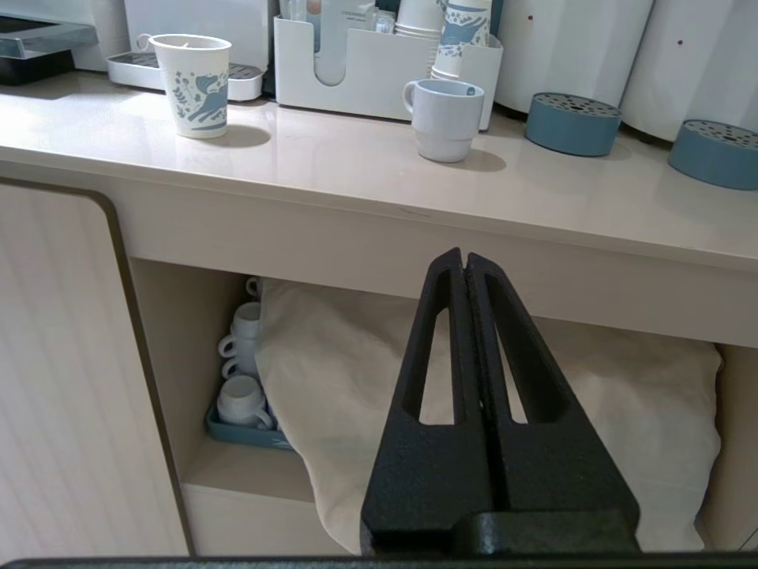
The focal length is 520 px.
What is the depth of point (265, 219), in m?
0.492
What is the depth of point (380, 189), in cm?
49.0
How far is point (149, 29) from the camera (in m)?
0.696
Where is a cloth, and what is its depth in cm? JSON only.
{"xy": [333, 337], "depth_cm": 77.3}
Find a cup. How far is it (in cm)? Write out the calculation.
Pixel: (441, 101)
Endpoints: (412, 116), (478, 125)
Apparent size = sqrt((478 - 412)**2 + (125 - 116)**2) = 67 px
Actual size ~ 7.2 cm
Distance = focal length * actual size / apparent size = 520 * 7.2 / 67 = 55.9 cm
